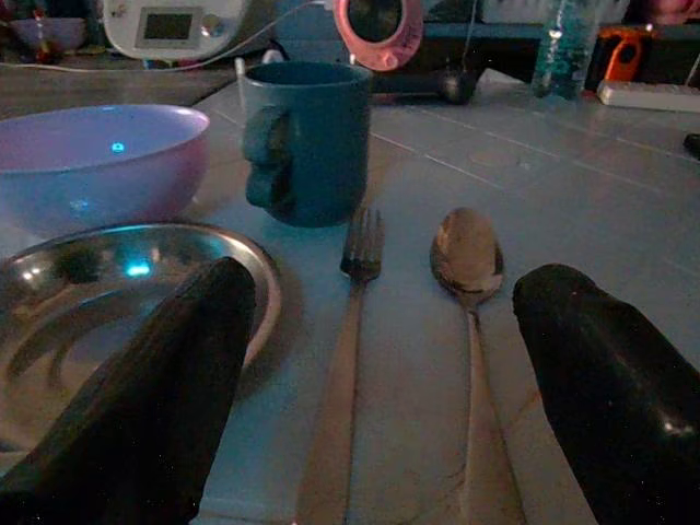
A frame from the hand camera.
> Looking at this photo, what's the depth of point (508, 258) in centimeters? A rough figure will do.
24 cm
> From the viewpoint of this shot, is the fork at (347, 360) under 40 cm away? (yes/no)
yes
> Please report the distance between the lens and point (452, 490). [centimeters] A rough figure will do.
13 cm
